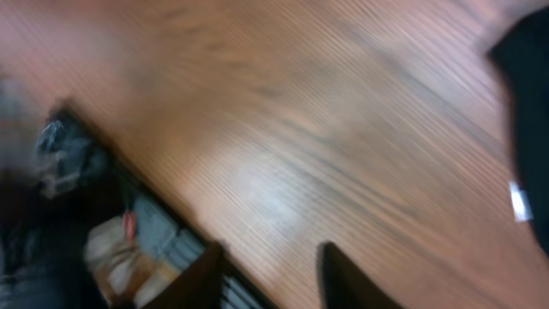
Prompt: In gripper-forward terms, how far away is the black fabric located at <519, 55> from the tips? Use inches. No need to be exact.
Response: Approx. 6 in

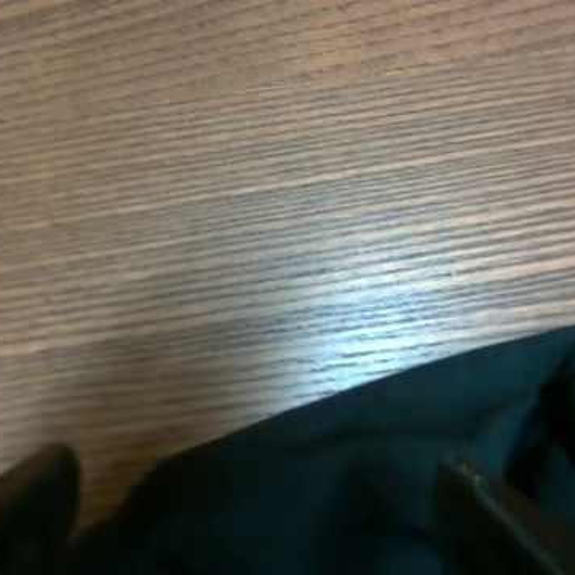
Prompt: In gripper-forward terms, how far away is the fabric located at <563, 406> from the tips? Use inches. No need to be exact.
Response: Approx. 2 in

